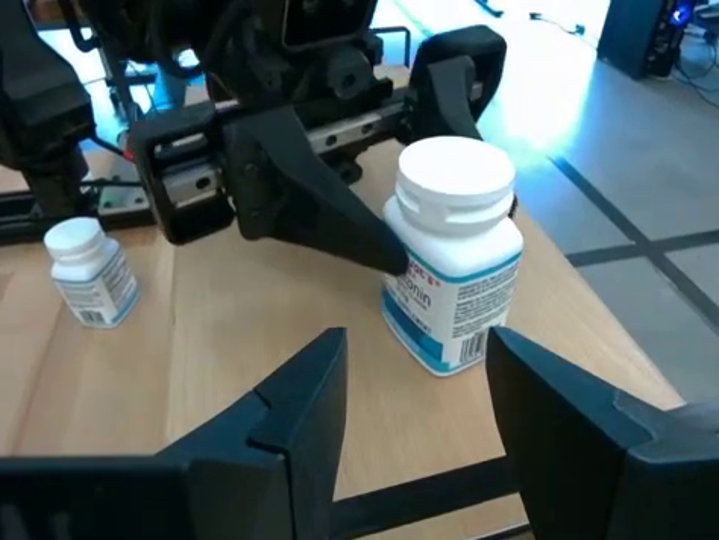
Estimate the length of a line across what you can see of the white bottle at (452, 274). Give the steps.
Real size ≈ 9.0 cm
Endpoints: (450, 374), (455, 137)
Size in pixels = √((455 − 450)² + (374 − 137)²) = 237 px
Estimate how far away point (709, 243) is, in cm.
182.3
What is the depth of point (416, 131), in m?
0.244
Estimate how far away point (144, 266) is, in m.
0.467
